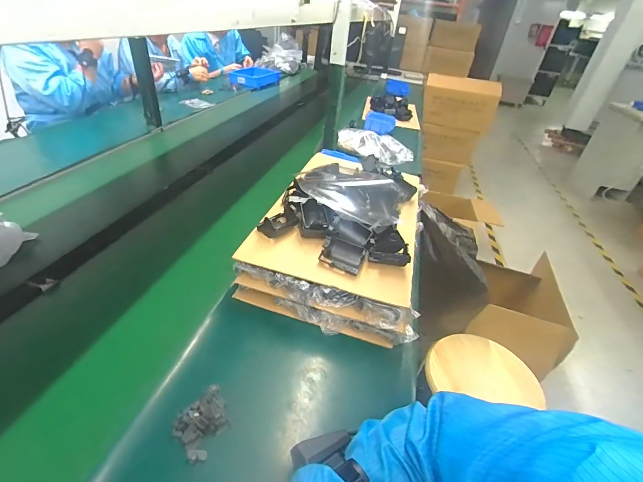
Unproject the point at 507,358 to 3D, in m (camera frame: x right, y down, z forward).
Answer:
(0.517, 0.326, 0.919)

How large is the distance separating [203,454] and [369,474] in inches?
7.79

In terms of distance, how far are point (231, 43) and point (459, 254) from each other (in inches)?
82.21

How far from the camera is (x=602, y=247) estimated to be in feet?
7.41

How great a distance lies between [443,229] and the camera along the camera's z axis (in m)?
0.88

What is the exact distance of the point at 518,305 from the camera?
135.6 centimetres

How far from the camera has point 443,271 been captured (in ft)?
2.99

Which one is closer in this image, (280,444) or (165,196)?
(280,444)

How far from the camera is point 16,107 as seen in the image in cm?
130.6

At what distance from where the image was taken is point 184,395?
1.442 feet

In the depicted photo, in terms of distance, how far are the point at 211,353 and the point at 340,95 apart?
82.6cm

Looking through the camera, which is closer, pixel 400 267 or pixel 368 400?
pixel 368 400

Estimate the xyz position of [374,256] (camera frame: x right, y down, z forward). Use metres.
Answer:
(0.090, 0.026, 0.561)

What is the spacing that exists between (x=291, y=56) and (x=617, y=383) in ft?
8.63

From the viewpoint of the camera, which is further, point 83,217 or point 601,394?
point 601,394

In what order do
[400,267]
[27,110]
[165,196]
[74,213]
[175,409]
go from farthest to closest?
[27,110] > [74,213] > [165,196] > [400,267] > [175,409]

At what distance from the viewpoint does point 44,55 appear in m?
1.18

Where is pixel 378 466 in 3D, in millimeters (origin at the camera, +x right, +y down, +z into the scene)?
(61, 241, 354)

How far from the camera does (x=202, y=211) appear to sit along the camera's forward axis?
1143mm

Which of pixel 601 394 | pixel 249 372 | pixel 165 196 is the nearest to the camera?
pixel 249 372

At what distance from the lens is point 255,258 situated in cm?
57.5

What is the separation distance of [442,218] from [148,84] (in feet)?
3.50

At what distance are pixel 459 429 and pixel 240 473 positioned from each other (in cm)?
25.9
